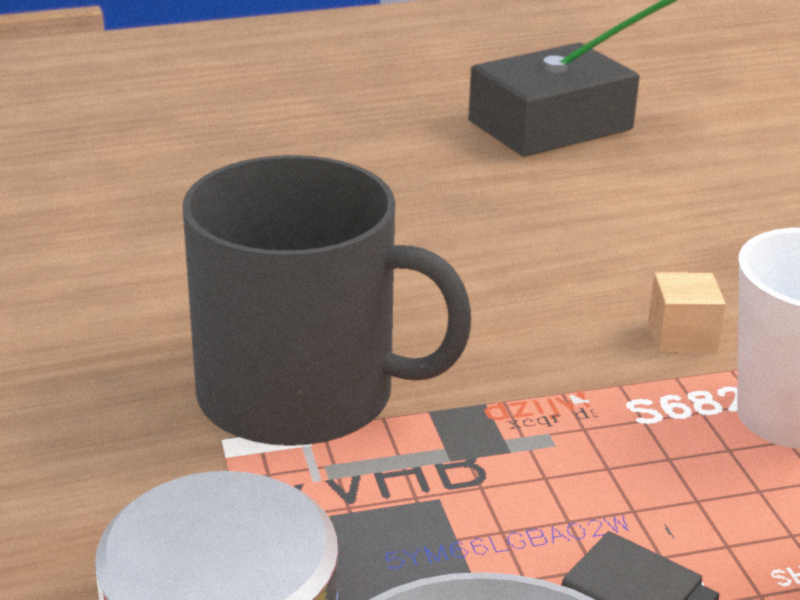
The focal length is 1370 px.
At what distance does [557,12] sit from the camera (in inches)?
41.31

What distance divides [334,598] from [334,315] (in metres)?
0.12

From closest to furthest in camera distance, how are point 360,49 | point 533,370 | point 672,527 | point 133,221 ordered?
point 672,527 < point 533,370 < point 133,221 < point 360,49

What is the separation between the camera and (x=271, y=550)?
478 millimetres

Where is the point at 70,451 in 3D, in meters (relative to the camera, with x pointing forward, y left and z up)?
(0.581, 0.140, -0.064)

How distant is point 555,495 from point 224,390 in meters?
0.15

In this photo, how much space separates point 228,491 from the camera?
504mm

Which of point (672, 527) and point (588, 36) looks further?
point (588, 36)

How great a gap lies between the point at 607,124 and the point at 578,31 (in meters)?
0.19

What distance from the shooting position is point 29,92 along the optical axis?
35.43 inches

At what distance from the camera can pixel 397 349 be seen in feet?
2.14

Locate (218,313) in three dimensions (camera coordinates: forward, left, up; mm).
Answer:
(560, 74, -6)

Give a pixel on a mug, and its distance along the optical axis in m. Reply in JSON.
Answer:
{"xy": [302, 309], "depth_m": 0.549}

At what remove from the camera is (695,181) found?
810 mm

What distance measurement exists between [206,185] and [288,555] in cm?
18.4

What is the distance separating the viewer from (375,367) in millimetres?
587

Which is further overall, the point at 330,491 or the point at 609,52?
the point at 609,52

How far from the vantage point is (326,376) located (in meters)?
0.57
